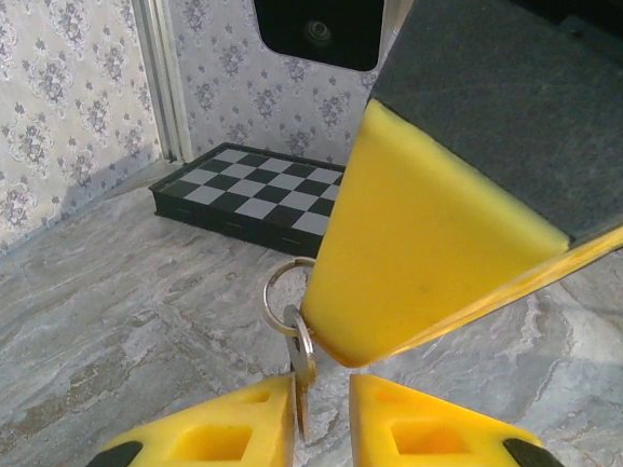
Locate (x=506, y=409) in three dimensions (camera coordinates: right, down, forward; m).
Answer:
(0.162, 0.146, 0.346)

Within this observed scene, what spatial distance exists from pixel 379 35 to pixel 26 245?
0.57 m

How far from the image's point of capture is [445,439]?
0.07m

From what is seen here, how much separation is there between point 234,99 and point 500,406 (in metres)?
0.61

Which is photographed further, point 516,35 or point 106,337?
point 106,337

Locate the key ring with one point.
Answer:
[284,293]

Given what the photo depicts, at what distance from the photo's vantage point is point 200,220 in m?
0.56

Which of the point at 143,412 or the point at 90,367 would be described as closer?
the point at 143,412

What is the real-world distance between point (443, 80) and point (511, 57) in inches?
0.43

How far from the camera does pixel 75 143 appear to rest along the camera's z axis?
61.5cm

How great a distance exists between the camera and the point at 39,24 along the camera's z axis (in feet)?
1.76

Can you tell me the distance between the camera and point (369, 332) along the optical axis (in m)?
0.07

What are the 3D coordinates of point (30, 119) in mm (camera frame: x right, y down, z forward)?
(-363, -148, 546)

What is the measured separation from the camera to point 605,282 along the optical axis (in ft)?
1.58

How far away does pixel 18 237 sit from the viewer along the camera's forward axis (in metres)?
0.56

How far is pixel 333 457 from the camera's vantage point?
12.26 inches

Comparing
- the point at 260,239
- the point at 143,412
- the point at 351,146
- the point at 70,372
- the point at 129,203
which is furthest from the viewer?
the point at 351,146

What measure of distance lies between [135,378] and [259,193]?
0.28 m
